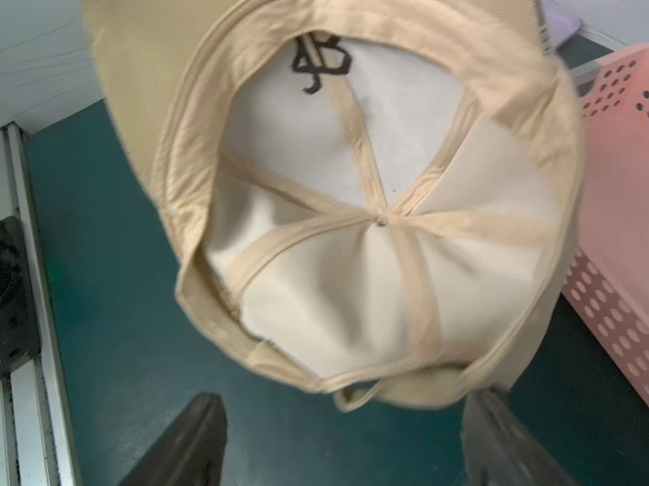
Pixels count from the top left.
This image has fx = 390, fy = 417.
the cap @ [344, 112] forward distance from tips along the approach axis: 141 mm
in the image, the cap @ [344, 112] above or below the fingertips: above
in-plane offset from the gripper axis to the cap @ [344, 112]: right by 4 mm, then up by 32 mm
